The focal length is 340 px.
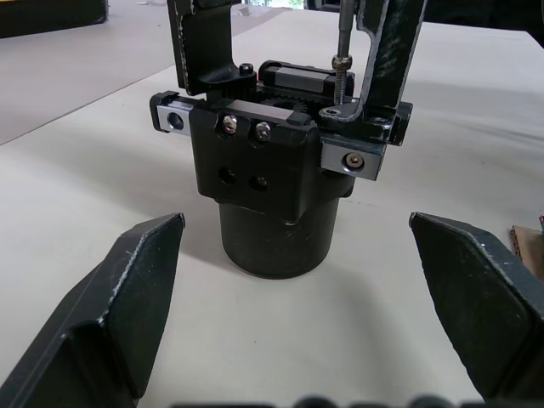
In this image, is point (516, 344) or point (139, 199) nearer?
point (516, 344)

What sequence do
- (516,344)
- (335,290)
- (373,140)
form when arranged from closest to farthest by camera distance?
(516,344), (373,140), (335,290)

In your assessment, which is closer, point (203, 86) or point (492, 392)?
point (492, 392)

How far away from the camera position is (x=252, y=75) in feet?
0.387

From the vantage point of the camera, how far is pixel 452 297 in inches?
3.10

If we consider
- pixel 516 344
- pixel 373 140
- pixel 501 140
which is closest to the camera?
pixel 516 344

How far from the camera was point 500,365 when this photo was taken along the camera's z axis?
63 millimetres

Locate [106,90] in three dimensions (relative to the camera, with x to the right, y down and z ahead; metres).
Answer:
(-0.135, -0.092, 0.270)

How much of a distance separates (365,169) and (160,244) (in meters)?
0.057

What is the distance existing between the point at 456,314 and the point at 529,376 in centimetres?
2.0

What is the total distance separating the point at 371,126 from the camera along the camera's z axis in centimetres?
8.7

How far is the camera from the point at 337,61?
9.1 cm

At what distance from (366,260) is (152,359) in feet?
0.305

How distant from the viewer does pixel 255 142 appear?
0.298 ft

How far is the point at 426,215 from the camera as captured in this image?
0.307ft

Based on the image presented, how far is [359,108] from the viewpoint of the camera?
87 mm

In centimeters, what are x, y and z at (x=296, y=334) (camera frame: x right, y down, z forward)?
(0.8, 4.4, 11.1)

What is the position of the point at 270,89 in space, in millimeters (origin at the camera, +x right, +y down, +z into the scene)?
(-1, -41, 121)

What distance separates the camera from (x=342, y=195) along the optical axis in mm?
111

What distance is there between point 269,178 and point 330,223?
0.138 ft

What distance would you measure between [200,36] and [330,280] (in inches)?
3.82

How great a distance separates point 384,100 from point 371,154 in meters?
0.014

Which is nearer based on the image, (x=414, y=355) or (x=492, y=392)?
(x=492, y=392)
